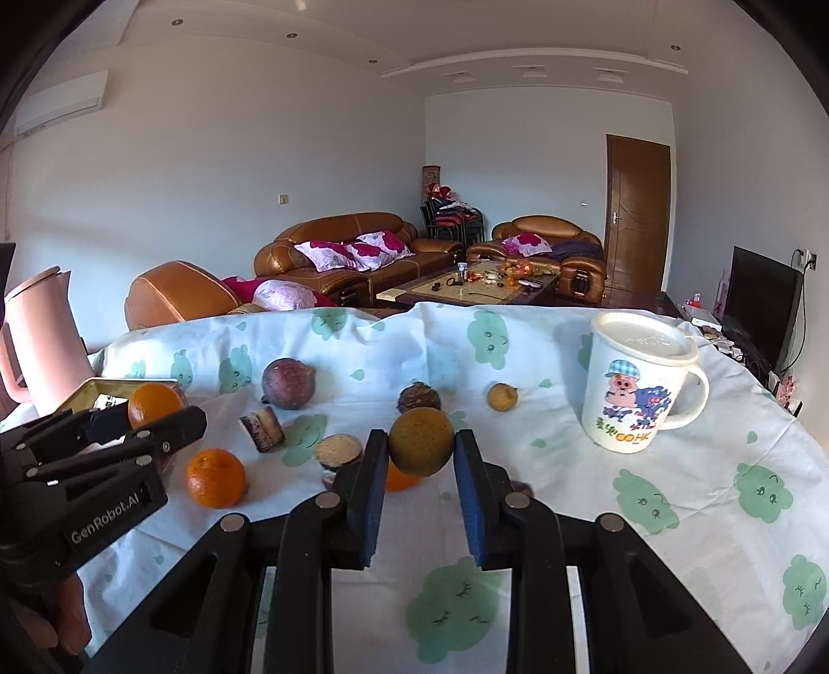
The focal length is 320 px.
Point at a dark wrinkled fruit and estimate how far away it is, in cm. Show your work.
Location: (418, 397)
Opposite edges: (398, 398), (438, 394)
Size in the image = √((438 - 398)² + (398 - 394)²) = 40 px
Physical size ≈ 3.5 cm
Depth = focal length × physical size / size in the image = 320 × 3.5 / 40 = 28.0 cm
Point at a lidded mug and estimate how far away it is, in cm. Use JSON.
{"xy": [634, 387], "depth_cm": 19.1}
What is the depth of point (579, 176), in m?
3.237
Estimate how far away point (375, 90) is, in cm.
289.9
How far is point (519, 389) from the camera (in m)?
0.308
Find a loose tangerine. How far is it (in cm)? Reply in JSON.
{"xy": [216, 476], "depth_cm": 17.3}
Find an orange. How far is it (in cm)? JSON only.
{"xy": [153, 403], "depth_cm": 12.2}
